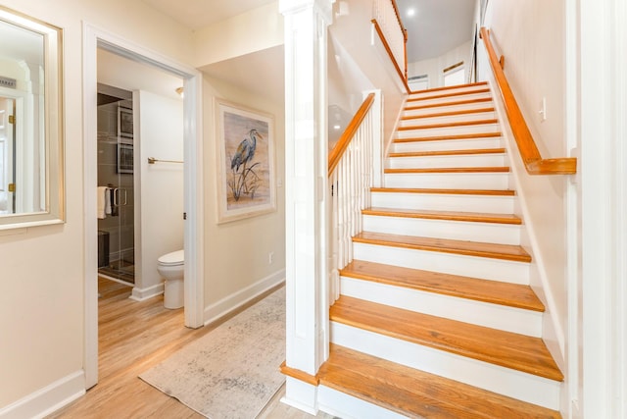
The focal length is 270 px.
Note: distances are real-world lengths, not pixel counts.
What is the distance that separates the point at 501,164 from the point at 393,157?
909mm

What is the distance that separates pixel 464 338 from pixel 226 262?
194cm

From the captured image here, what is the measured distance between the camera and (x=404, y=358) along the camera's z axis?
4.40 ft

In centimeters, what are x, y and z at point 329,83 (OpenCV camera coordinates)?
(13, -102, 220)

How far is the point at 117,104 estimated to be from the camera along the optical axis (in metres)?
3.07

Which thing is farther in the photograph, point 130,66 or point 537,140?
point 130,66

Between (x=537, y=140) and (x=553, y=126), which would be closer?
(x=553, y=126)

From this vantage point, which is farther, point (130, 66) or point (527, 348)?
point (130, 66)

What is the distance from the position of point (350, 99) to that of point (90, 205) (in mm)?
2246

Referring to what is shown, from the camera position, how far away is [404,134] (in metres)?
3.12

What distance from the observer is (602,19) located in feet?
2.45

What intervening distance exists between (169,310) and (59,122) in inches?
70.8

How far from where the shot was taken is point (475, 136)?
253 centimetres

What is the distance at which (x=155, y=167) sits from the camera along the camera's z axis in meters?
2.96

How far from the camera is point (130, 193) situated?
10.3 ft

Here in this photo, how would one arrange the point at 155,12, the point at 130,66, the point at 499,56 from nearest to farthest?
the point at 155,12 → the point at 130,66 → the point at 499,56

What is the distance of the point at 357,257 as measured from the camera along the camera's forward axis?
6.27 feet

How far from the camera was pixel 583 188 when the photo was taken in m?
0.79

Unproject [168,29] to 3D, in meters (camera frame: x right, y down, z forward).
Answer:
(-1.05, -1.30, 1.96)

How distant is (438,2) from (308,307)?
226 inches

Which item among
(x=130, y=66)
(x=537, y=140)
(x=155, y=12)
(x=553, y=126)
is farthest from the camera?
(x=130, y=66)

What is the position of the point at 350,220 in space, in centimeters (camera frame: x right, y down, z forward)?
(26, 7, 188)

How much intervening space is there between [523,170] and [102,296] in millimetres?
3835
